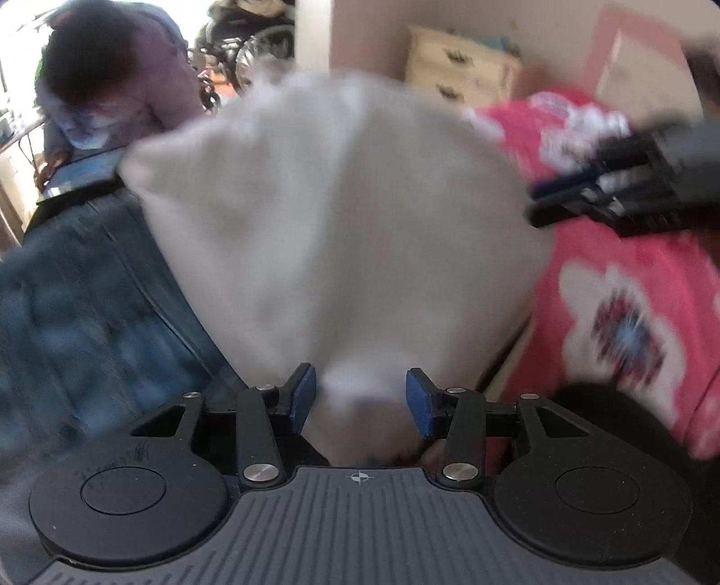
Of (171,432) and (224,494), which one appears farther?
(171,432)

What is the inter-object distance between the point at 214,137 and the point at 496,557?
0.235 m

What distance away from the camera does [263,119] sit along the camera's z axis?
191 mm

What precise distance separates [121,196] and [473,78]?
1.461 meters

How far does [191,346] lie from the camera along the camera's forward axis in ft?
0.445

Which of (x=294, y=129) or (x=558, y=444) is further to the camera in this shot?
(x=294, y=129)

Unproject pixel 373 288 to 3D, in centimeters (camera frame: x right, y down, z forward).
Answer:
(0.5, -0.3, 16.3)

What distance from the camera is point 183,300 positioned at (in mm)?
150

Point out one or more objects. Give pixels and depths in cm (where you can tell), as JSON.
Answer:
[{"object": "white garment", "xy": [341, 216], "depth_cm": 16.5}, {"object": "seated person", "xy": [112, 81], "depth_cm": 40.2}, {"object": "blue garment", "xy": [90, 306], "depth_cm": 12.9}, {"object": "pink floral bedspread", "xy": [630, 315]}]

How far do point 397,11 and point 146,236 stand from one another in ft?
5.529

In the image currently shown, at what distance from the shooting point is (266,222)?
16.5 centimetres

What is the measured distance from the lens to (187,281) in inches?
5.94

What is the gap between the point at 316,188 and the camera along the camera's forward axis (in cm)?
16.9

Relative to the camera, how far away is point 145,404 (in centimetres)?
11.1

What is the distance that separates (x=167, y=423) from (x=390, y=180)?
159 mm

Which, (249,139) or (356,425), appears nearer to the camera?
(356,425)

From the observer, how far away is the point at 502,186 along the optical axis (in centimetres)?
20.3

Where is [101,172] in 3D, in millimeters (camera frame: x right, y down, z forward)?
(-510, -241, 478)
